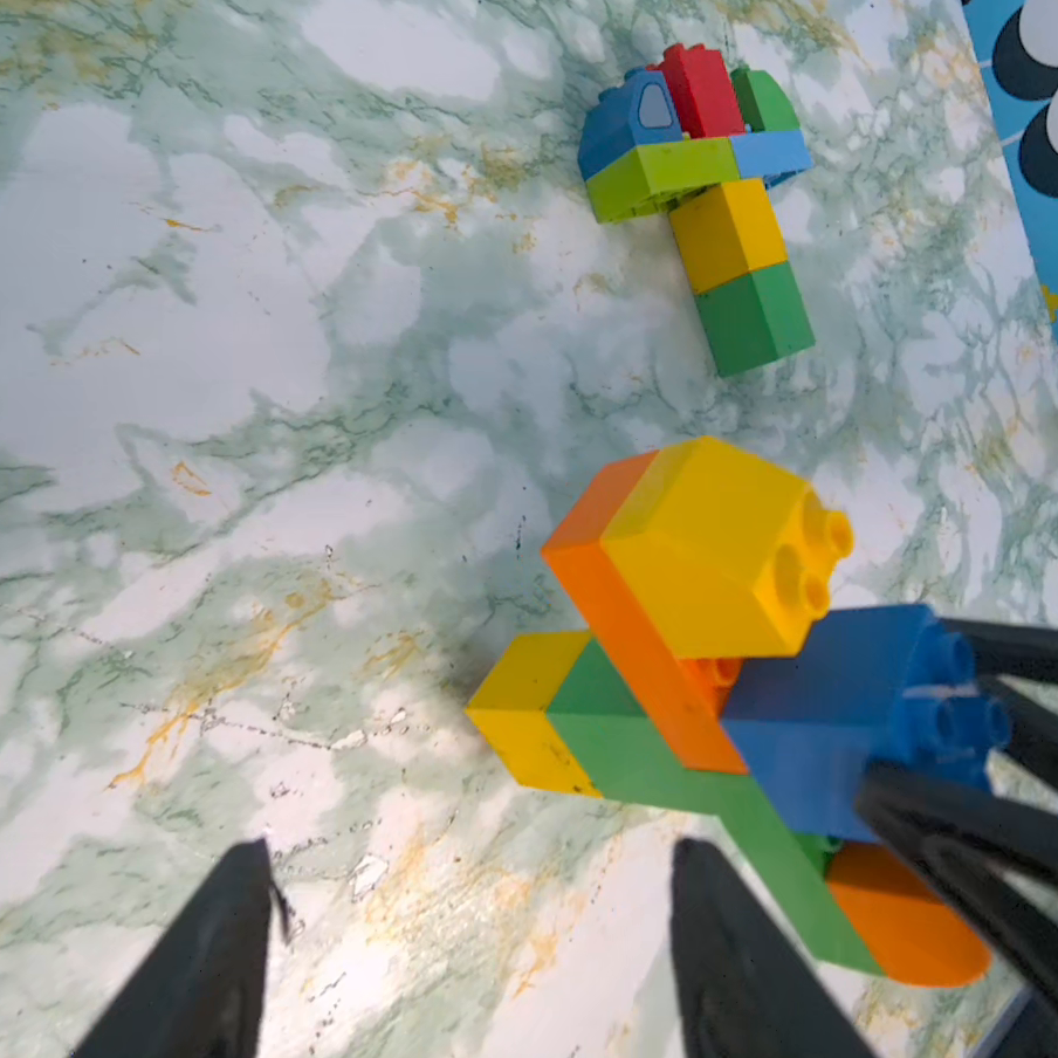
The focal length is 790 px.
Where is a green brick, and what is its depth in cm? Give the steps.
Location: (751, 314)
Edges: (740, 278), (768, 362)
Size in the image = √((768 - 740)² + (362 - 278)²) = 89 px
Actual size ≈ 3.7 cm
Distance = focal length × actual size / size in the image = 790 × 3.7 / 89 = 32.8 cm
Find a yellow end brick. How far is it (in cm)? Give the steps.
Location: (728, 226)
Edges: (709, 188), (742, 275)
Size in the image = √((742 - 709)² + (275 - 188)²) = 93 px
Actual size ≈ 3.9 cm
Distance = focal length × actual size / size in the image = 790 × 3.9 / 93 = 33.1 cm
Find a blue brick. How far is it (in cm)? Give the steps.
Location: (877, 694)
Edges: (755, 780), (973, 667)
Size in the image = √((973 - 755)² + (780 - 667)²) = 246 px
Actual size ≈ 4.8 cm
Distance = focal length × actual size / size in the image = 790 × 4.8 / 246 = 15.4 cm
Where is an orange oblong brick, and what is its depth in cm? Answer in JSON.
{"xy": [681, 694], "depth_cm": 17.4}
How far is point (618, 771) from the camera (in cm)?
21.0
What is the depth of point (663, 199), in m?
0.349
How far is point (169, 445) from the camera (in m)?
0.224
